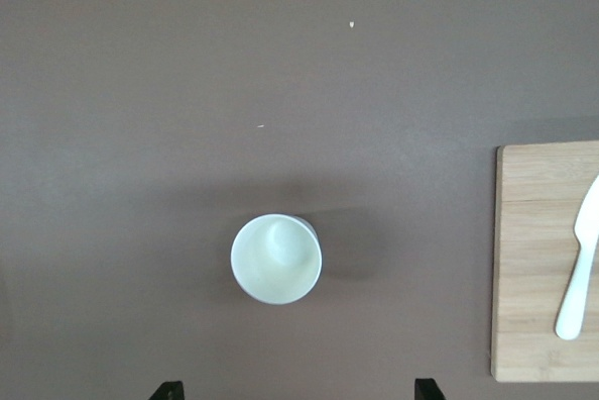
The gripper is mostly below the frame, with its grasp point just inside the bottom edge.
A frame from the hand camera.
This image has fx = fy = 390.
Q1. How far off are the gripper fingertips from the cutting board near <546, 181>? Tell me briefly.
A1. Estimated at 12.4 inches.

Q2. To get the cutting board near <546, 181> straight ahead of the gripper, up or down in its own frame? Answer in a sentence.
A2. Shift up.

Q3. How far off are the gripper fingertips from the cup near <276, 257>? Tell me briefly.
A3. Estimated at 9.7 inches.

